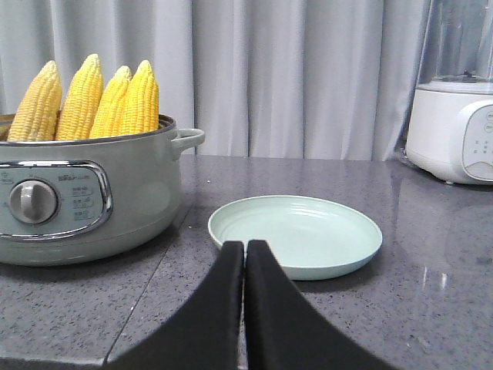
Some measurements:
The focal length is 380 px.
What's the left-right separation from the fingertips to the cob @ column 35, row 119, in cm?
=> 25 centimeters left
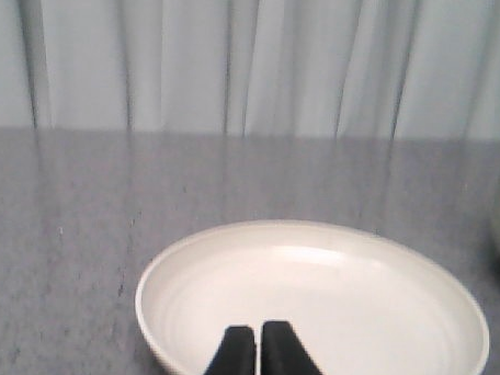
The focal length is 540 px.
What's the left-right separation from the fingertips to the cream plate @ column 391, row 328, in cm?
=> 9 centimeters right
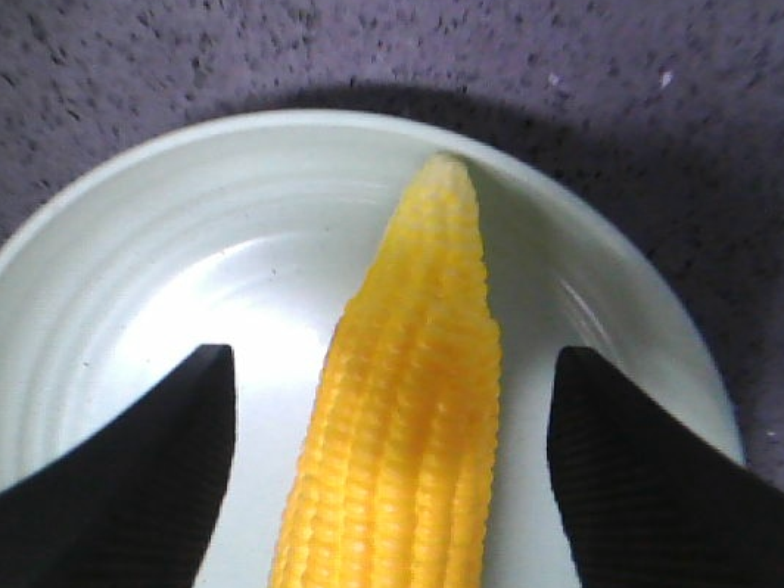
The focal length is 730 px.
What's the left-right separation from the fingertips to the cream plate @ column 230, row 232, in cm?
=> 4 centimeters left
